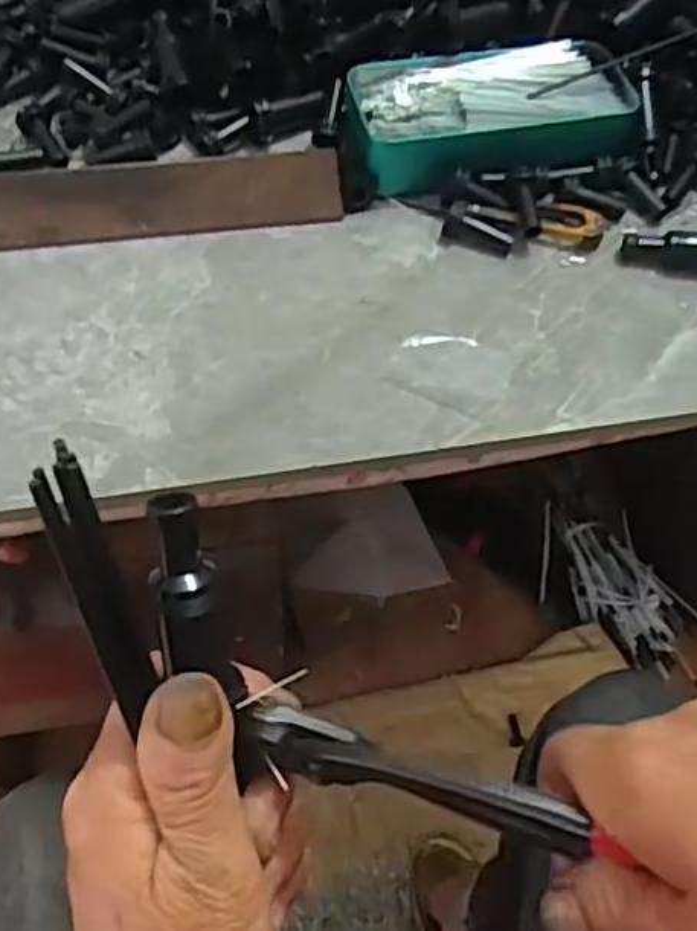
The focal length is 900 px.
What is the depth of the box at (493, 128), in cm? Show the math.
Edge pixels: (343, 136), (641, 102)
Real size: about 16.3 cm
Apparent size = sqrt((641 - 343)^2 + (136 - 102)^2) = 300 px
Distance = focal length * real size / apparent size = 900 * 16.3 / 300 = 48.9 cm
